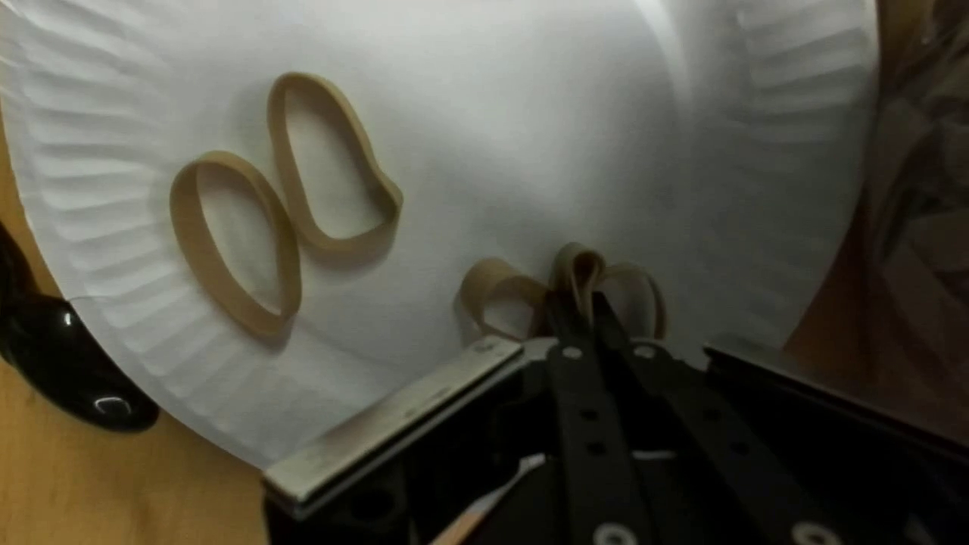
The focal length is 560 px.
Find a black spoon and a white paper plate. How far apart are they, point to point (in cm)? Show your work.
Black spoon: at (48, 345), depth ≈ 16.9 cm
White paper plate: at (634, 127), depth ≈ 15.6 cm
Offset across the image ≈ 18.5 cm
Depth offset = 16.9 − 15.6 = 1.3 cm
Straight-line distance = √(offset across the image² + depth offset²) = √(18.5² + 1.3²) = 18.5 cm
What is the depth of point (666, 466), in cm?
9.2
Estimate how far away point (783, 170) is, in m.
0.152
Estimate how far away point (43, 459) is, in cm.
19.6
